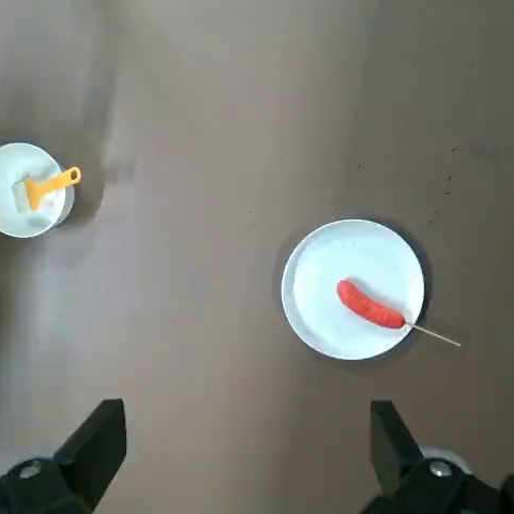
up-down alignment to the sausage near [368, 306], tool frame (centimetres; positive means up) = -4.9
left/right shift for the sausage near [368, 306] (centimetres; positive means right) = 12.8
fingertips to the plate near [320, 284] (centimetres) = 40.2
